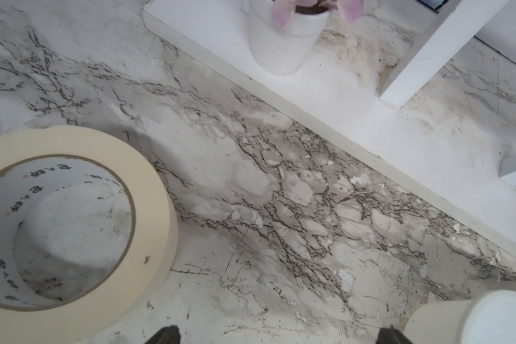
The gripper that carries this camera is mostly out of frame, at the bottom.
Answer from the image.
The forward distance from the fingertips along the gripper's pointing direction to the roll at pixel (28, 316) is 2 centimeters.
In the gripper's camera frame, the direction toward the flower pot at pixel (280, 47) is up.
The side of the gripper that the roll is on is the left.
